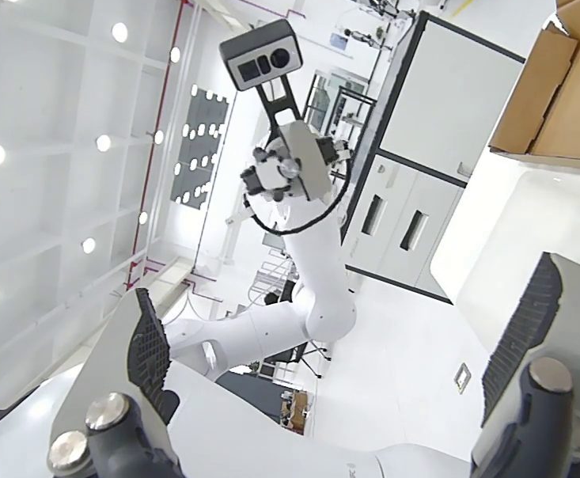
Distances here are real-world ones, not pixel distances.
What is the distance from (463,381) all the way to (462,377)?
0.076ft

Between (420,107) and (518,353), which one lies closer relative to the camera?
(518,353)

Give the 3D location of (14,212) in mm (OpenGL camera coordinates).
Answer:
(-2764, 247, -4207)

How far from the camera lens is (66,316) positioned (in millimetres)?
5349

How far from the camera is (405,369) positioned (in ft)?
8.437

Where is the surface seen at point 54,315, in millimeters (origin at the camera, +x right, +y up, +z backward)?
(-2981, -985, -5154)

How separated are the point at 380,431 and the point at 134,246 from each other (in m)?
5.119

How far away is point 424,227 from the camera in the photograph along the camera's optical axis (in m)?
1.108

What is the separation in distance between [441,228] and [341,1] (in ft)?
17.102

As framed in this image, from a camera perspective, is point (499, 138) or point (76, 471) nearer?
point (76, 471)

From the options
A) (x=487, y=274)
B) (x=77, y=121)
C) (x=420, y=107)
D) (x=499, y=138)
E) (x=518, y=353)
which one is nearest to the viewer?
(x=518, y=353)

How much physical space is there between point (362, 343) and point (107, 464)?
381.2 cm

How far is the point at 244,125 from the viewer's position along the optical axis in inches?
231.62

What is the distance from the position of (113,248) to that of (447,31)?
19.192 feet

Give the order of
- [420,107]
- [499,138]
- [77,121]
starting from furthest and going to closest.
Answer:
[77,121] → [420,107] → [499,138]

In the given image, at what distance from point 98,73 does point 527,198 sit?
5.136 m

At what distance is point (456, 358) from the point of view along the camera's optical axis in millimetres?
1961

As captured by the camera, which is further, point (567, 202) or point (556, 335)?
point (567, 202)

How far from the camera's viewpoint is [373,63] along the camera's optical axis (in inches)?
210.82

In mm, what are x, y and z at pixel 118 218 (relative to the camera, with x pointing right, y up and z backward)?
(-2445, 254, -5818)

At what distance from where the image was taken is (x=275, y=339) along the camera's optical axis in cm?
60.3

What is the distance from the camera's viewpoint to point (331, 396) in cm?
395.9

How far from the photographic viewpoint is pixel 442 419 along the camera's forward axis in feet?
6.152
